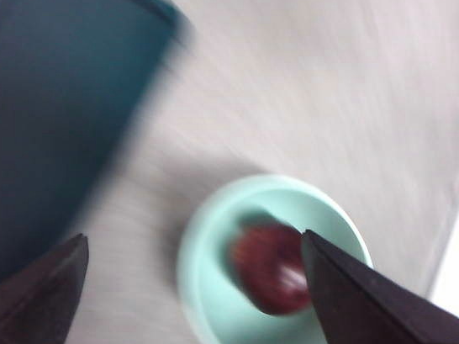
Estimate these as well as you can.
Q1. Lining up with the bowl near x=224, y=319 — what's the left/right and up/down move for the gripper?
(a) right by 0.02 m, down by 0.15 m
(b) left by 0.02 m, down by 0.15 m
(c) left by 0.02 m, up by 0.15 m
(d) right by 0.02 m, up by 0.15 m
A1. a

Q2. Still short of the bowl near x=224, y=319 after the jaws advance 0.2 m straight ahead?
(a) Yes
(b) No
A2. b

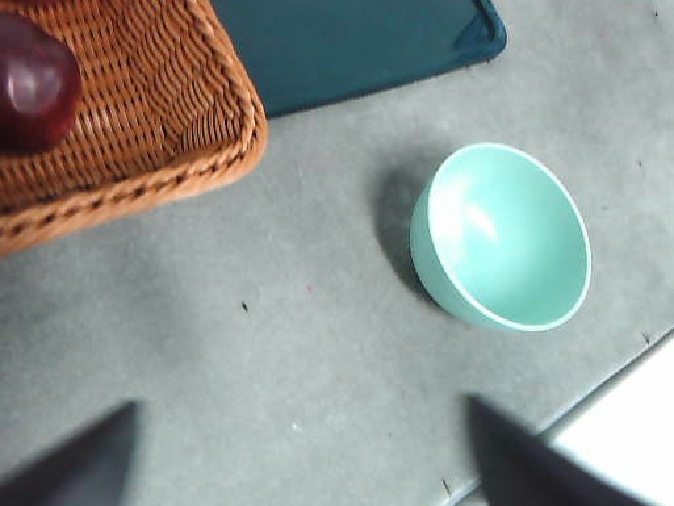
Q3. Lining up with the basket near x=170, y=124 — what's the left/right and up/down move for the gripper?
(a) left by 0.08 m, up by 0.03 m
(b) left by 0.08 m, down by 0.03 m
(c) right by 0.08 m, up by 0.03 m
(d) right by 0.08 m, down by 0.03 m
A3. a

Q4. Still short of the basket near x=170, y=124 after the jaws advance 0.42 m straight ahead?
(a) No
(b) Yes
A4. a

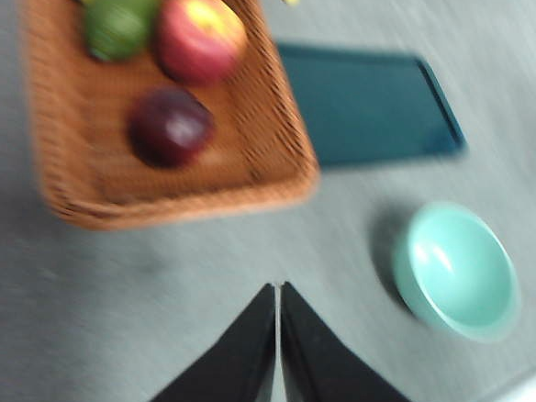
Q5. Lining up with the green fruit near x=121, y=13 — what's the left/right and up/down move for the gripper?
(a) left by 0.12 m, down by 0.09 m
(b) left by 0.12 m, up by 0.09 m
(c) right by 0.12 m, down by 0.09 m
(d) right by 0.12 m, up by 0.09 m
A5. b

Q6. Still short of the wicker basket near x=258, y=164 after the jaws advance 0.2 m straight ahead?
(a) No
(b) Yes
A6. b

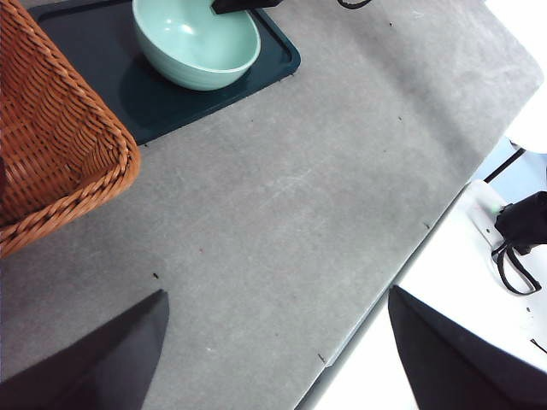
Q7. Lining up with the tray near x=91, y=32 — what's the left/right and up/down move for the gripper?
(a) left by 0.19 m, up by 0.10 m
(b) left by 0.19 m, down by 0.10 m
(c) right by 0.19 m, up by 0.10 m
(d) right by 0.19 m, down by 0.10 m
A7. a

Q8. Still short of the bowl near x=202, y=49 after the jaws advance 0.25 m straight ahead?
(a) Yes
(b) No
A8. a

